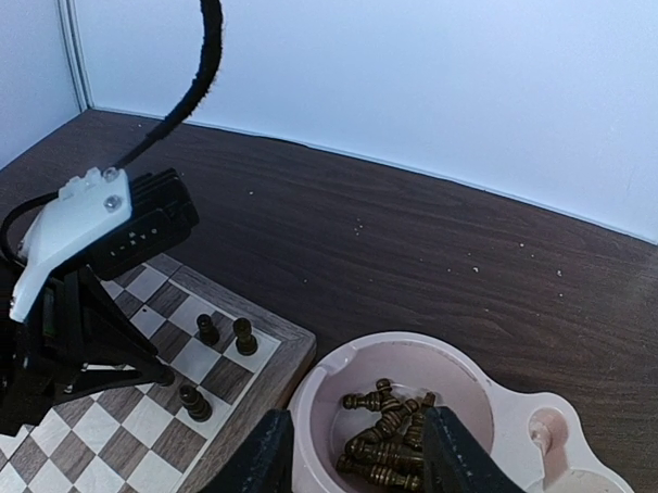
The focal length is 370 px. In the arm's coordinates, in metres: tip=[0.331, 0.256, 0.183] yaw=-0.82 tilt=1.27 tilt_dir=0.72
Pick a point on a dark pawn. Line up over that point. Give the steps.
Dark pawn: at (199, 408)
Spot straight below the gripper: below the image
Offset right in the image ≈ -0.095 m
Offset up in the image ≈ 0.046 m
Image right, in the arm's axes = (cos(yaw), sin(yaw)) = (cos(-0.82), sin(-0.82)) = (0.682, -0.731)
Image up, in the arm's axes = (-sin(yaw), cos(yaw)) = (0.731, 0.682)
Move = offset right × image right + offset up × image up = -0.095 × (0.682, -0.731) + 0.046 × (0.731, 0.682) = (-0.031, 0.101) m
Goal = tip + move = (0.331, 0.256) + (-0.031, 0.101) = (0.300, 0.357) m
Length of the move = √((-0.031)² + 0.101²) = 0.106 m
Lined up to begin with (within 0.02 m)? 0.106 ≥ 0.02, so no
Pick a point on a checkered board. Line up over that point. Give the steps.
Checkered board: at (124, 439)
Spot straight below the gripper: below the image
Offset right in the image ≈ -0.152 m
Offset up in the image ≈ 0.017 m
Image right, in the arm's axes = (cos(yaw), sin(yaw)) = (cos(-0.82), sin(-0.82)) = (0.682, -0.731)
Image up, in the arm's axes = (-sin(yaw), cos(yaw)) = (0.731, 0.682)
Move = offset right × image right + offset up × image up = -0.152 × (0.682, -0.731) + 0.017 × (0.731, 0.682) = (-0.091, 0.123) m
Goal = tip + move = (0.331, 0.256) + (-0.091, 0.123) = (0.240, 0.379) m
Length of the move = √((-0.091)² + 0.123²) = 0.153 m
Lined up to begin with (within 0.02 m)? 0.153 ≥ 0.02, so no
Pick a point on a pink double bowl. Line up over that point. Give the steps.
Pink double bowl: at (529, 432)
Spot straight below the gripper: below the image
Offset right in the image ≈ 0.128 m
Offset up in the image ≈ 0.030 m
Image right, in the arm's axes = (cos(yaw), sin(yaw)) = (cos(-0.82), sin(-0.82)) = (0.682, -0.731)
Image up, in the arm's axes = (-sin(yaw), cos(yaw)) = (0.731, 0.682)
Move = offset right × image right + offset up × image up = 0.128 × (0.682, -0.731) + 0.030 × (0.731, 0.682) = (0.109, -0.073) m
Goal = tip + move = (0.331, 0.256) + (0.109, -0.073) = (0.440, 0.183) m
Length of the move = √(0.109² + (-0.073)²) = 0.131 m
Lined up to begin with (within 0.02 m)? 0.131 ≥ 0.02, so no
